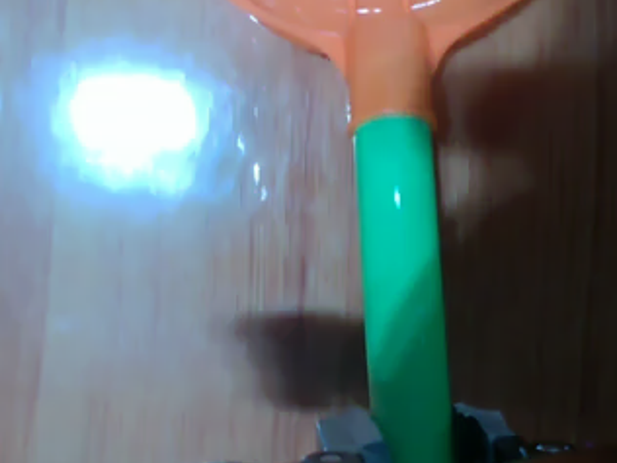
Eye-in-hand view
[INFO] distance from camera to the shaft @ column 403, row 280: 18.0 cm
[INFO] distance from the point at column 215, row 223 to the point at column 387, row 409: 11.4 cm
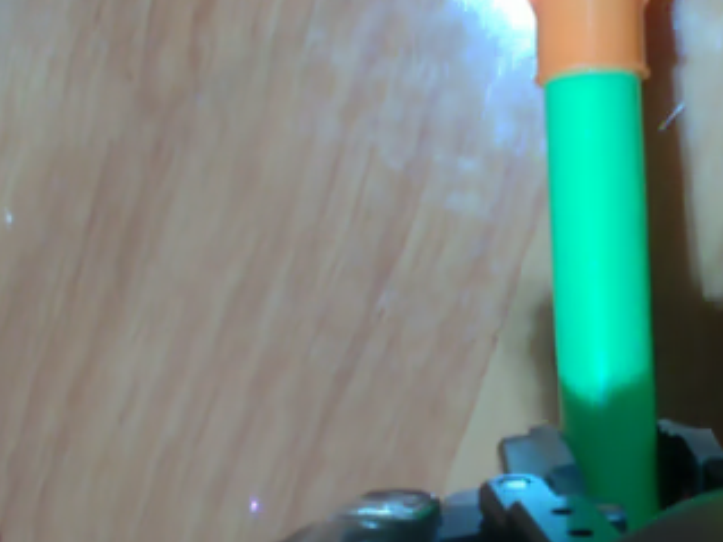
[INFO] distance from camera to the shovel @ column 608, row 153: 18.0 cm
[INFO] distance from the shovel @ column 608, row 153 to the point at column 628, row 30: 2.4 cm
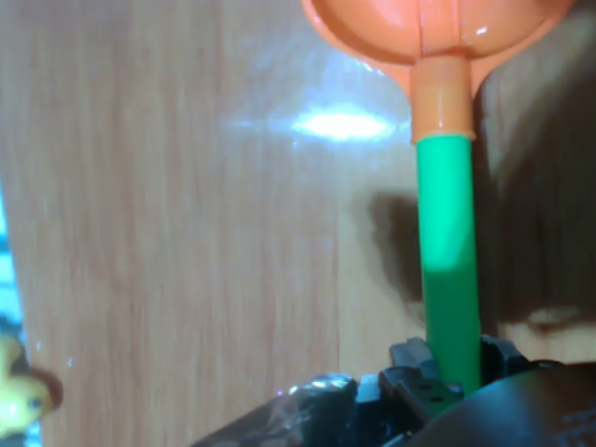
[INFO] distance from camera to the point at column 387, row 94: 24.6 cm
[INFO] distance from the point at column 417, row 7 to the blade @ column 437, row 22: 0.9 cm
